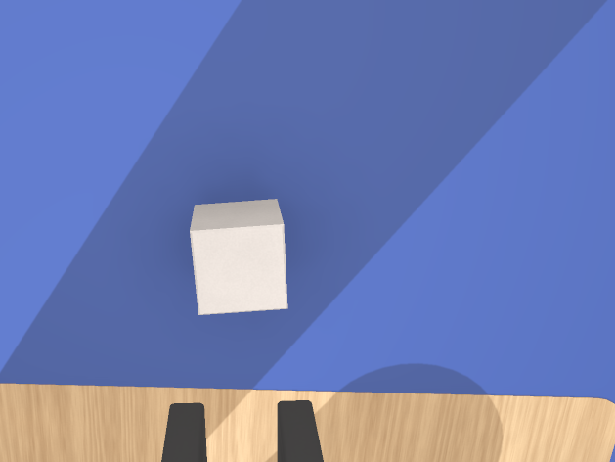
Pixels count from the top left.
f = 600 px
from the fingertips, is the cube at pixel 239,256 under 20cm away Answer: Yes
